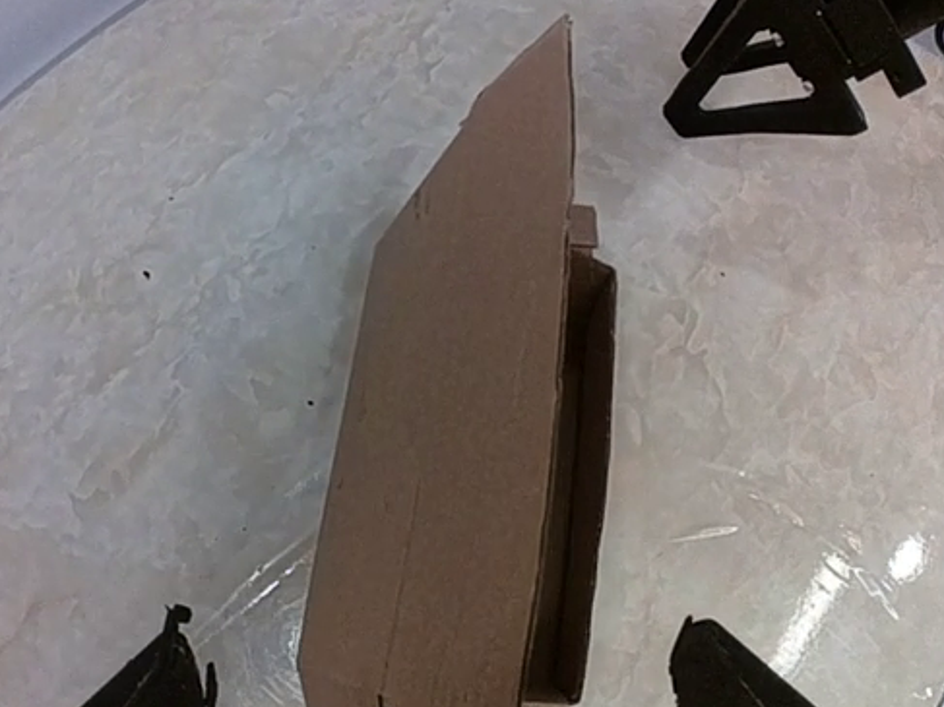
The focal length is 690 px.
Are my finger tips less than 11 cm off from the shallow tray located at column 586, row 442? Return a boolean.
false

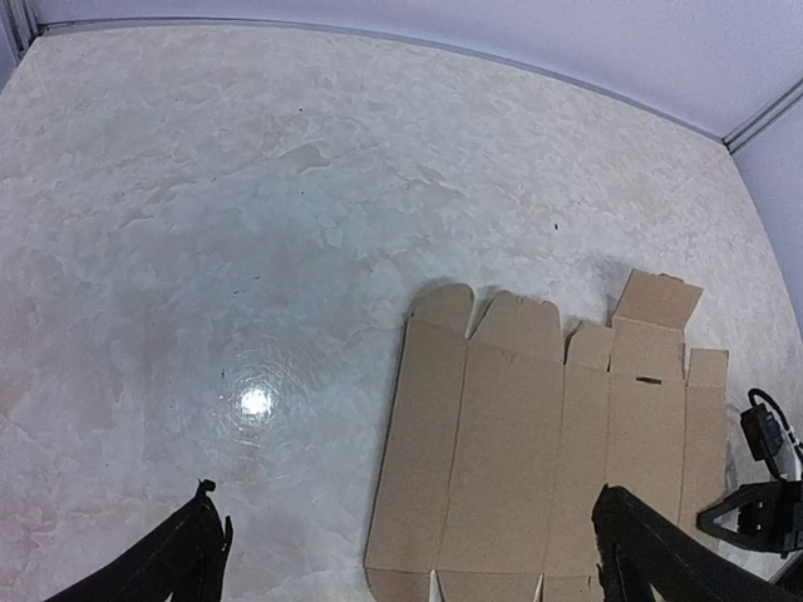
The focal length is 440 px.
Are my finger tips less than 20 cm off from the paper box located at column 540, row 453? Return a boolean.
false

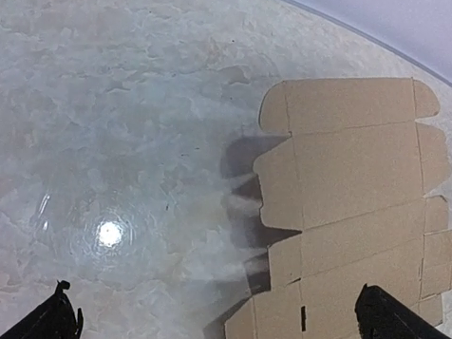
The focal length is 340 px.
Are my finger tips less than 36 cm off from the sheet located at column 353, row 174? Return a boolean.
true

